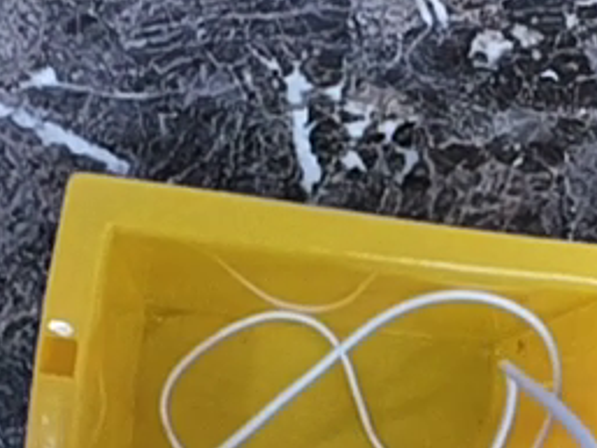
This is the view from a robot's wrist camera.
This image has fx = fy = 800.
Question: Identify the one closer to the camera: the spot at pixel column 535, row 94 or the spot at pixel column 396, row 446.
1. the spot at pixel column 535, row 94 2. the spot at pixel column 396, row 446
Answer: 2

Question: Note to self: check how much farther the spot at pixel column 135, row 70 is from the camera than the spot at pixel column 282, row 240.
1. 4.7 cm 2. 18.6 cm 3. 37.0 cm 4. 9.3 cm
Answer: 4

Question: Please report the distance between the lens and the spot at pixel column 226, row 52.
1. 24.5 cm 2. 36.5 cm 3. 16.5 cm
Answer: 1

Question: Report the point-to-point distance between the spot at pixel column 463, row 291 and the spot at pixel column 282, row 240.
1. 7.2 cm 2. 3.9 cm 3. 2.1 cm 4. 13.4 cm
Answer: 2

Question: What's the distance between the spot at pixel column 530, row 138 and the spot at pixel column 396, row 446?
1. 22.9 cm 2. 10.7 cm
Answer: 2

Question: Compare the spot at pixel column 463, row 291 with the spot at pixel column 530, row 138: which one is closer to the camera?
1. the spot at pixel column 463, row 291 2. the spot at pixel column 530, row 138
Answer: 1

